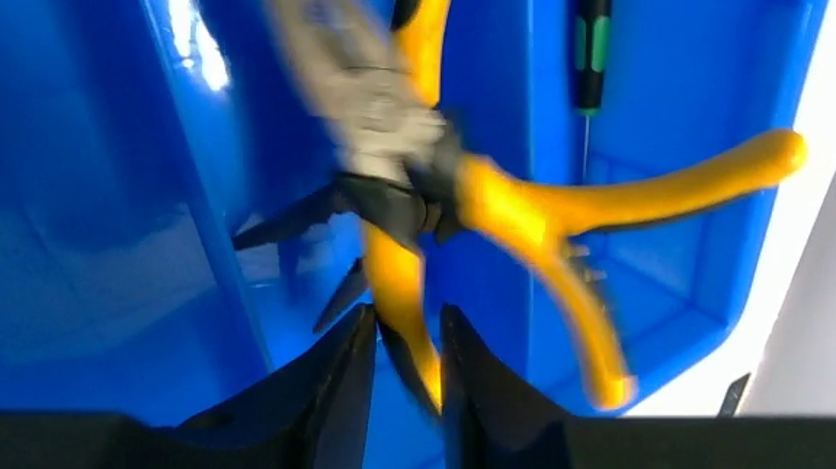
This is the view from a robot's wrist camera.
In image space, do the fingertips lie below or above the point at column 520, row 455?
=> above
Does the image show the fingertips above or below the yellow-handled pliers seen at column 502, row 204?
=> below
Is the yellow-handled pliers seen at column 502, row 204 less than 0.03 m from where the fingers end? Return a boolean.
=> false
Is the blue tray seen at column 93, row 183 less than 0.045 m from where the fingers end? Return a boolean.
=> false
